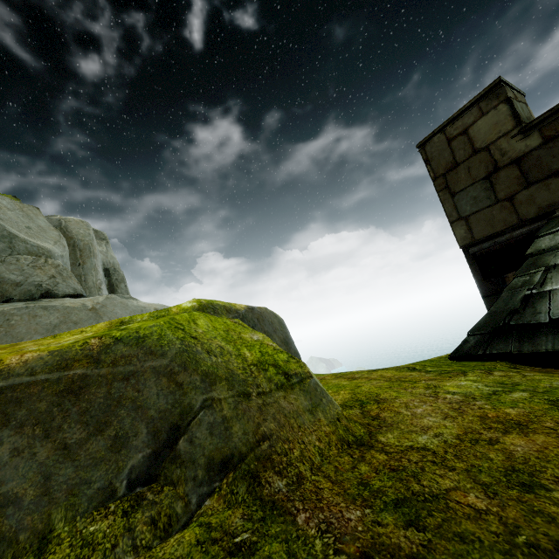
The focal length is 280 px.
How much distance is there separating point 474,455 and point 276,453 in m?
0.86

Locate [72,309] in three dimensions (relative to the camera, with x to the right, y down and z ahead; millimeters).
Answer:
(-4717, 685, 6355)

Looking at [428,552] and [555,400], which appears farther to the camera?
[555,400]

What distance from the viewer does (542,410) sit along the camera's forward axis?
5.06 feet

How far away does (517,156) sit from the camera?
12.3 ft

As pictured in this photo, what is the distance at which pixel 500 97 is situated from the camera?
3.83 meters

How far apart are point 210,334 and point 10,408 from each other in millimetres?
990

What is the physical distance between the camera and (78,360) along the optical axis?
1.40 metres

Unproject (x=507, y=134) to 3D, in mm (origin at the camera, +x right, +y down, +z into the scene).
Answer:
(3108, -1975, 3818)

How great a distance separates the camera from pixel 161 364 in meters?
1.45

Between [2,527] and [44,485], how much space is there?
0.16m

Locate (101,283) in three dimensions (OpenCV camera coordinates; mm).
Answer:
(-7775, 172, 12227)

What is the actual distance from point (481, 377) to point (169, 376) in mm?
2539

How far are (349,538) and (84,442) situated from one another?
113cm

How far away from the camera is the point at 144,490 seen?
1.17 meters

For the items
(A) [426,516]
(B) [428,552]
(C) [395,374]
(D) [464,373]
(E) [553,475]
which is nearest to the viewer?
(B) [428,552]

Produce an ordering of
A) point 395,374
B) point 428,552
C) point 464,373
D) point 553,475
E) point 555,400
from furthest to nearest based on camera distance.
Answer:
point 395,374
point 464,373
point 555,400
point 553,475
point 428,552

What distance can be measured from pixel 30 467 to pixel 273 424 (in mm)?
1027

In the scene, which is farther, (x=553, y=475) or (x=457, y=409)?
(x=457, y=409)

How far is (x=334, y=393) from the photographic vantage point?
2283 millimetres

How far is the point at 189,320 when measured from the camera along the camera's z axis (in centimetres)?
196

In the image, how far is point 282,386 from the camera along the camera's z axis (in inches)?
65.1
